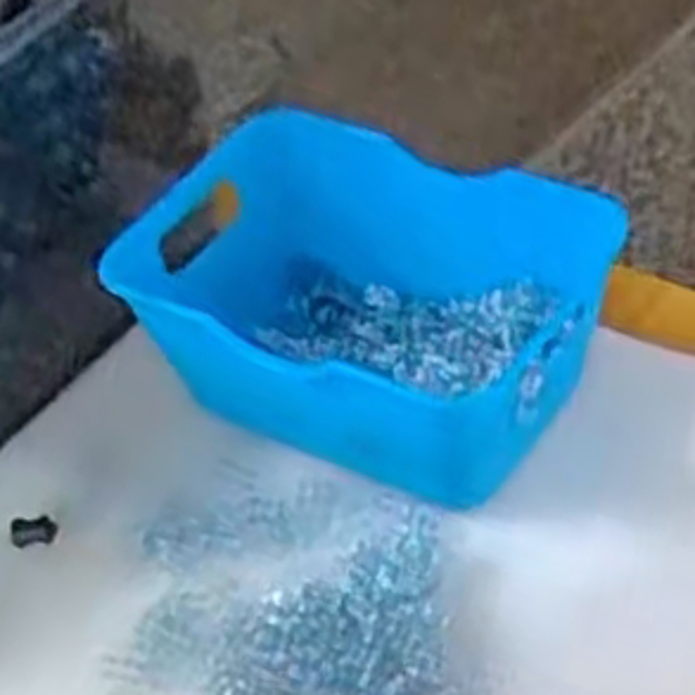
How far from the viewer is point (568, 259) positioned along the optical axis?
50.7 cm

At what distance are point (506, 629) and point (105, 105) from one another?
23.8 cm

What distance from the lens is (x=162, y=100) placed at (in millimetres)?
578

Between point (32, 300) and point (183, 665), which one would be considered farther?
point (32, 300)

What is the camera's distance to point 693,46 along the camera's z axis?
4.715ft

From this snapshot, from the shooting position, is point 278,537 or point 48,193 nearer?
point 278,537

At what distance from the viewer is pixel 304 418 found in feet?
1.626

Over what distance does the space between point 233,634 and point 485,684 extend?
80mm

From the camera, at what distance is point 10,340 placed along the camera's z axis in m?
0.543

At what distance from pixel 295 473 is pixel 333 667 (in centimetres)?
8.6

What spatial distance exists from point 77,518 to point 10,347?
0.226ft

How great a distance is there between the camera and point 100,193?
0.570m

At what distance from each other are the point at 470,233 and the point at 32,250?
0.150m

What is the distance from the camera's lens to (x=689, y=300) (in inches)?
21.88

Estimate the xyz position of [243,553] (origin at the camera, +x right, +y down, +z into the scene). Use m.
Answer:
(-0.033, 0.066, 0.491)

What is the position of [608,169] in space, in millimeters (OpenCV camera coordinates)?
(232, -158, 1371)

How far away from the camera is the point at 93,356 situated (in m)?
0.578

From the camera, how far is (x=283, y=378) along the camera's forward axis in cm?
48.3

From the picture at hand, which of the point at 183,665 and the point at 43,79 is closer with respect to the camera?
the point at 183,665

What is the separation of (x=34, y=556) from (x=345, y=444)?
4.31 inches

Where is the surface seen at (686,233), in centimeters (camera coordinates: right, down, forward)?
(29.0, -9.7, 131.0)
